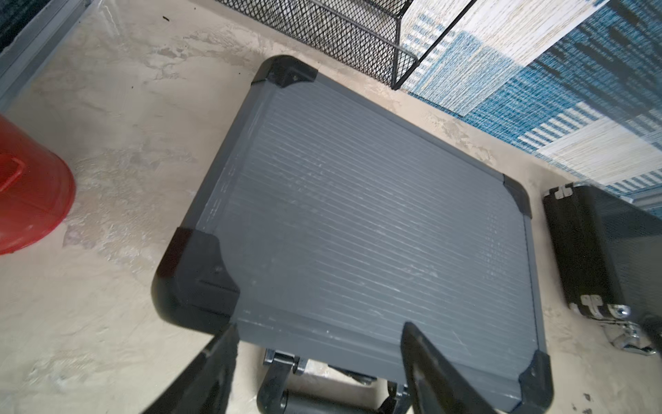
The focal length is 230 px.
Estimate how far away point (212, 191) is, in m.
0.14
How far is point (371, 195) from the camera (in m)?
0.18
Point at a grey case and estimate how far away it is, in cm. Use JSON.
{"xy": [358, 233], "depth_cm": 17.0}
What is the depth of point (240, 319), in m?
0.13
